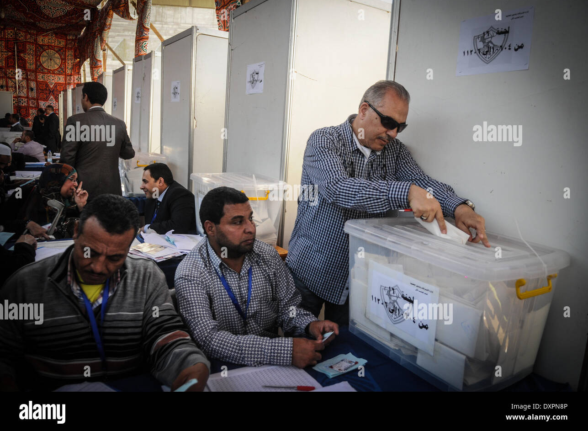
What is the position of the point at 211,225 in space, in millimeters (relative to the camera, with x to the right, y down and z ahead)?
(-367, 43, 1762)

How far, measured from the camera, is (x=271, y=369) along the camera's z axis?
4.29ft

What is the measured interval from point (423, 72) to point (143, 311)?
1484 mm

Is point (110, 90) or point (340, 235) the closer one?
point (340, 235)

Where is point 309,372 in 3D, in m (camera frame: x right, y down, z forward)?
(0.05, 0.51, 1.29)

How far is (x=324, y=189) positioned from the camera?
1.60m

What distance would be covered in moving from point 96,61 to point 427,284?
1189 cm

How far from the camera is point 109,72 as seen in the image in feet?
37.6

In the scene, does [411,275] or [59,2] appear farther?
[59,2]

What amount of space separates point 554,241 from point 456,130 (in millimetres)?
550

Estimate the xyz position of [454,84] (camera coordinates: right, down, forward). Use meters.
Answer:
(0.64, -0.52, 1.57)

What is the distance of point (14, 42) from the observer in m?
13.1

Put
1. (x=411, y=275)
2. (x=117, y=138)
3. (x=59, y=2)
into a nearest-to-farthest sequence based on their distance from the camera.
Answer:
1. (x=411, y=275)
2. (x=117, y=138)
3. (x=59, y=2)

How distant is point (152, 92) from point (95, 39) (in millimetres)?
6496

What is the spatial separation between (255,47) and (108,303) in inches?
86.9

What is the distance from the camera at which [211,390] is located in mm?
1159

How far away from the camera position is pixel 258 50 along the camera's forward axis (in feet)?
9.38

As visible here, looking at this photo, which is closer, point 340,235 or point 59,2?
point 340,235

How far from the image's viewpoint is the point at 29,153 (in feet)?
23.8

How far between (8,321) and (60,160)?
8.93 feet

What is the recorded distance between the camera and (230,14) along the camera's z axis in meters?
3.26

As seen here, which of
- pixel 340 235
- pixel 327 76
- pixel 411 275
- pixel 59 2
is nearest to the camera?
pixel 411 275

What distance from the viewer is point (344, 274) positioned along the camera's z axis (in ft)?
6.01
